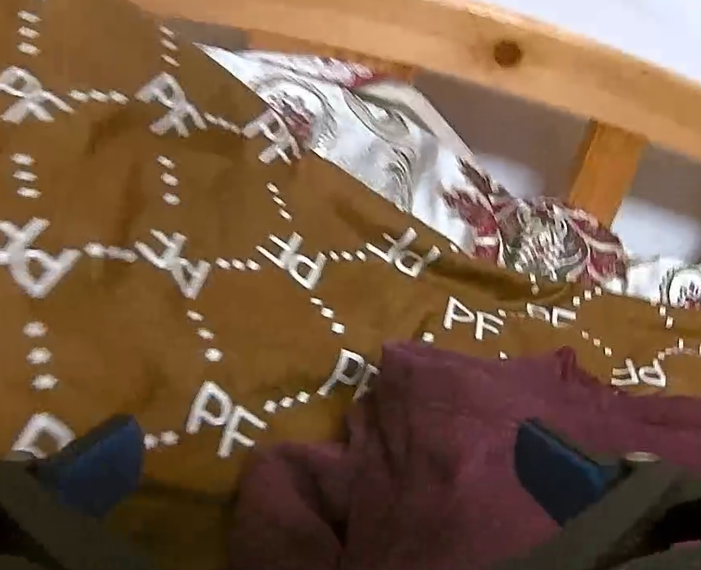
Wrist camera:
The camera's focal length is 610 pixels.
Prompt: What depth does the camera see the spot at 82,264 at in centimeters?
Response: 20.0 cm

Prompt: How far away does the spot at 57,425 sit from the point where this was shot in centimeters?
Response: 17.0 cm

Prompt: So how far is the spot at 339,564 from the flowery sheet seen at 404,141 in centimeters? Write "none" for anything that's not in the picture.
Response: 26.1 cm

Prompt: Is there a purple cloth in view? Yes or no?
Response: yes

